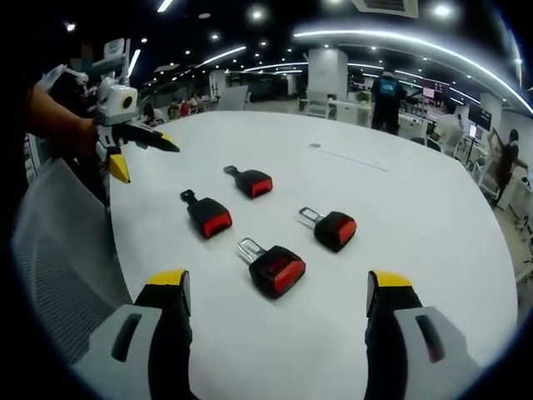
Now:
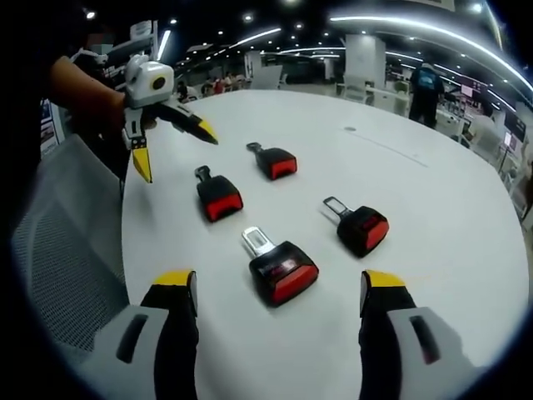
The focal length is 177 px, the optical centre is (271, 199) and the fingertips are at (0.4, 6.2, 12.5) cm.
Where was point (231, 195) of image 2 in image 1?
[222, 214]
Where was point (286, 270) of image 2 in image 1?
[282, 265]
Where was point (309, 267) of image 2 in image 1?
[298, 262]
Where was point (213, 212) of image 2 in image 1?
[208, 230]
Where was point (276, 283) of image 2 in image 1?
[275, 277]
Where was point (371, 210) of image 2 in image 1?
[340, 213]
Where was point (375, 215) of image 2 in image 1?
[343, 217]
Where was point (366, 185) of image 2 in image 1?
[334, 195]
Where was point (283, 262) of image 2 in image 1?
[278, 260]
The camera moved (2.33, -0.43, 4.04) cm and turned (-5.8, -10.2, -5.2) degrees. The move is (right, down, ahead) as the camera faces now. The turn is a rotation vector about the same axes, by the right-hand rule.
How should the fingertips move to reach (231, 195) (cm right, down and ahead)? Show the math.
Same point in image 1: (222, 214)
Lens distortion: small
Corrected for the turn = (222, 214) rotated by (5.8, 10.2, 5.2) degrees = (254, 193)
Parallax in x = 254 − 231 = 23 px
Pixels from centre = 254 − 271 = -17 px
Depth = (focal length × move right − pixels from centre × move ahead) ÷ parallax = (177 × 2.33 − (-17) × 4.04) ÷ 23 = (412.41 − (-68.68)) ÷ 23 = 481.09 ÷ 23 = 20.9 cm
Right of the camera = (x − centre x) × depth ÷ focal length = (231 − 271) × 20.9 ÷ 177 = -4.7 cm
Down from the camera = (y − centre y) × depth ÷ focal length = (195 − 199) × 20.9 ÷ 177 = -0.5 cm
From the fingertips = (right, down, depth) − fingertips = (-4.7, -0.5, 20.9) − (0.4, 6.2, 12.5) = (-5.1, -6.7, 8.4) cm
If I closed now, would that point be between the fingertips? no
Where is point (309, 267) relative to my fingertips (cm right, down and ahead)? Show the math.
Same point in image 1: (298, 262)
Lens distortion: small
Corrected for the turn = (298, 262) rotated by (5.8, 10.2, 5.2) degrees = (325, 248)
Parallax in y = 248 − 267 = -19 px
Pixels from centre = 248 − 199 = 49 px
Depth = (focal length × move down − pixels from centre × move ahead) ÷ parallax = (177 × (-0.43) − 49 × 4.04) ÷ (-19) = (-76.11 − 197.96) ÷ (-19) = -274.07 ÷ (-19) = 14.4 cm
Right of the camera ≈ 3.3 cm
Down from the camera ≈ 6.0 cm
From the fingertips = (right, down, depth) − fingertips = (3.3, 6.0, 14.4) − (0.4, 6.2, 12.5) = (2.9, -0.2, 1.9) cm
If I closed now, would that point be between the fingertips? no
